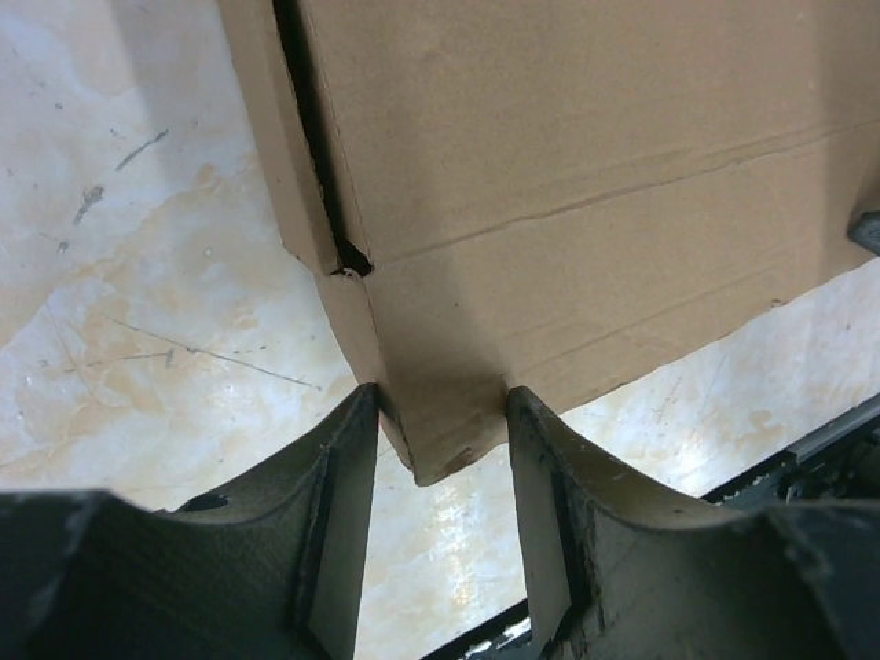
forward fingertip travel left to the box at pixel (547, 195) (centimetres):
3
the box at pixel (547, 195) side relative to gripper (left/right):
right
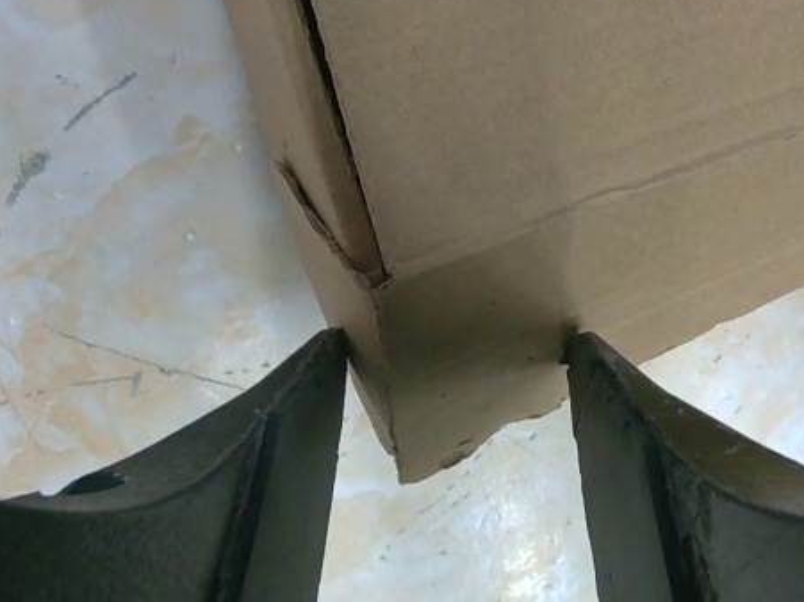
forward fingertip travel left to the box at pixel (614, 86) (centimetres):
2
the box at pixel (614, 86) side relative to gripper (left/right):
right
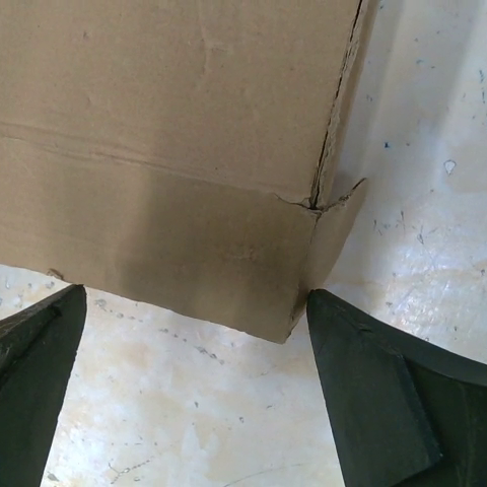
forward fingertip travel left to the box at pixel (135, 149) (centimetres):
4
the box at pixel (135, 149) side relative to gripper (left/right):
left
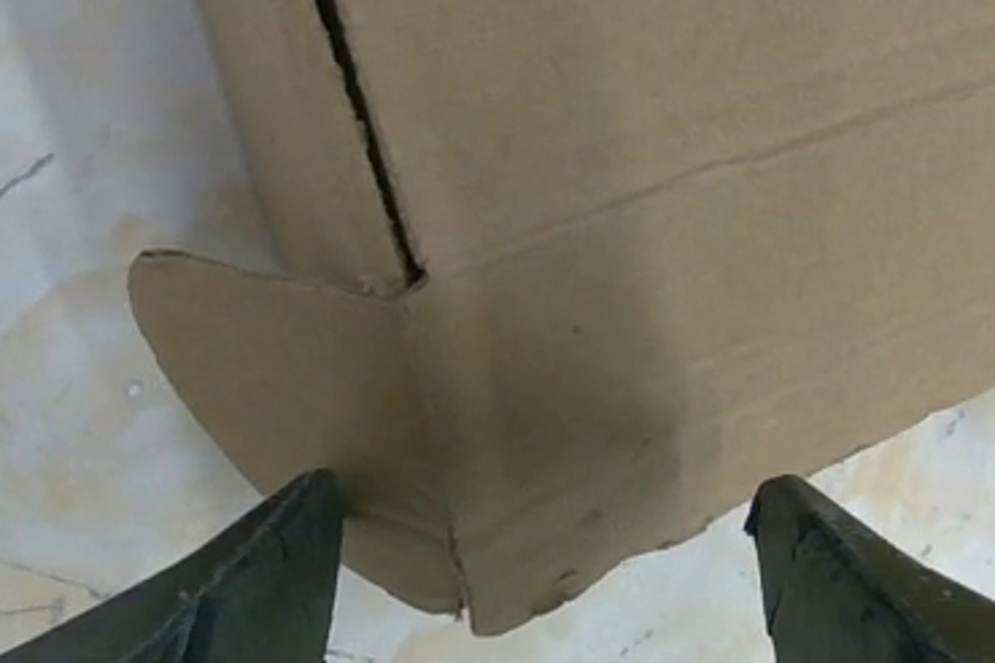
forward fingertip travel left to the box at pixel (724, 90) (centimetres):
4
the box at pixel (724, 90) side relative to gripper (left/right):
right
